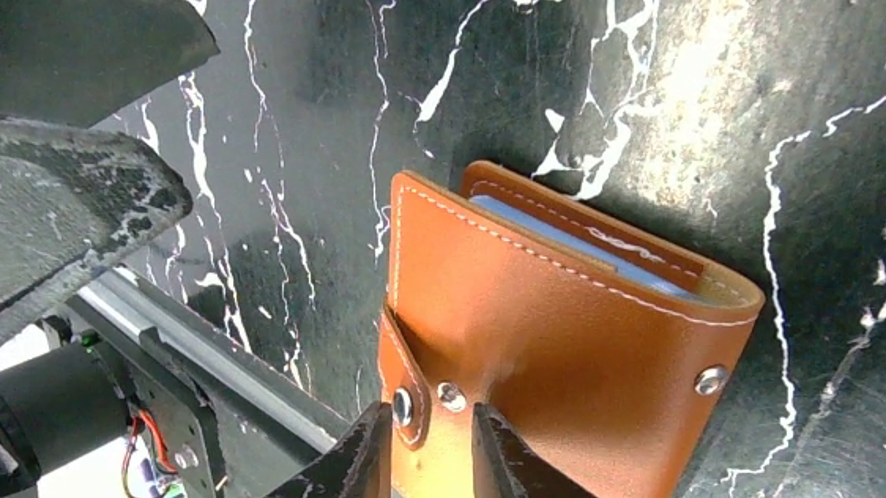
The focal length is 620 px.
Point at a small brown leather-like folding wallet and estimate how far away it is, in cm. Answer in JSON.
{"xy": [535, 306], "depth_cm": 12.6}
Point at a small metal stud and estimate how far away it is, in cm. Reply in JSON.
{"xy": [710, 380], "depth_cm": 11.3}
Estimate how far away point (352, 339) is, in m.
0.21
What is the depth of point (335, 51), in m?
0.16
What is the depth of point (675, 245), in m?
0.12
